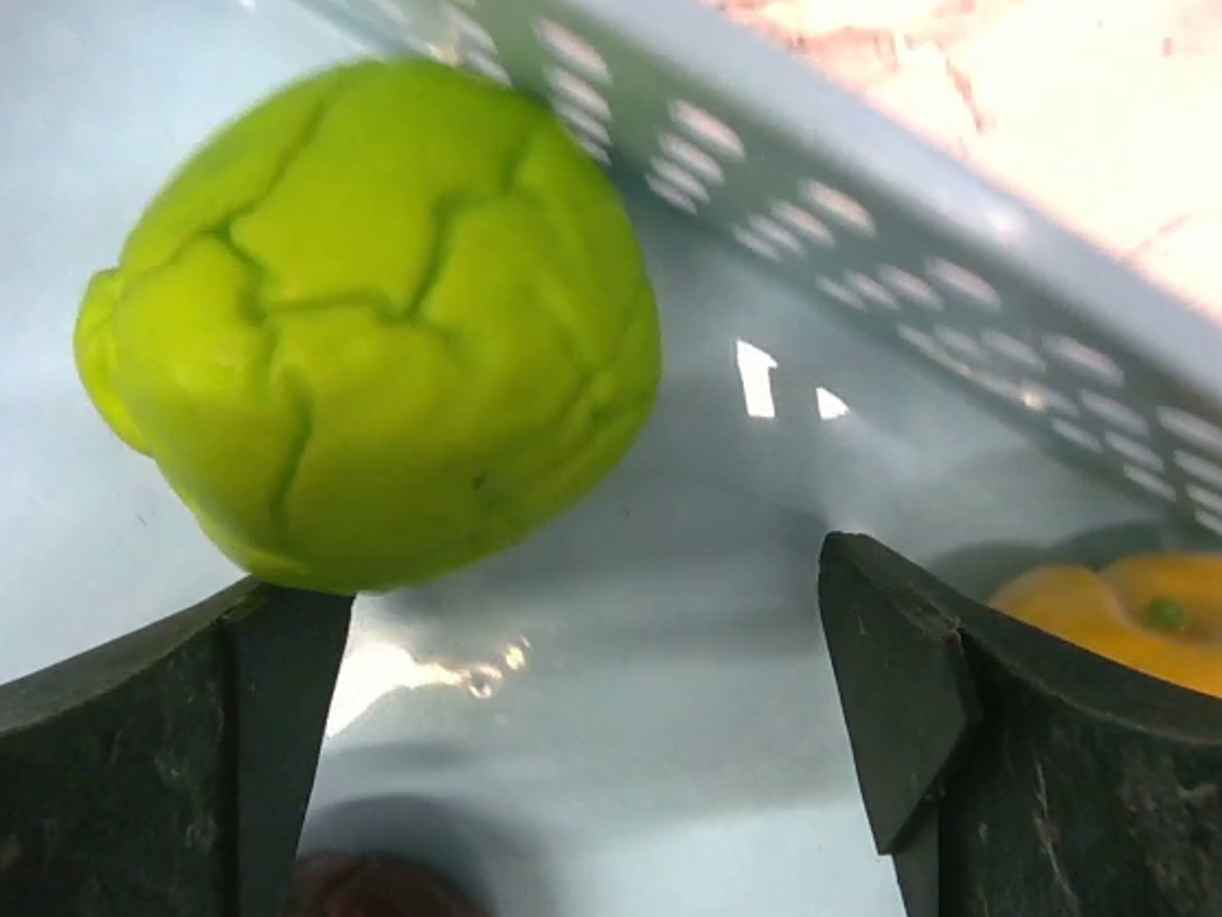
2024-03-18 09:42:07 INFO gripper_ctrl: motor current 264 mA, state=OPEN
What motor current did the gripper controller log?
The logged motor current was 264 mA.
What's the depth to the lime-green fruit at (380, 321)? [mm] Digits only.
91
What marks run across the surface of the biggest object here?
Branching, crack-like creases
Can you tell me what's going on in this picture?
A gripper's two dark jaws reach into a pale plastic basket holding a creased lime-green item, a yellow-orange item and a dark reddish-brown one.
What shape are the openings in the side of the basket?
They are elongated slots with rounded ends.
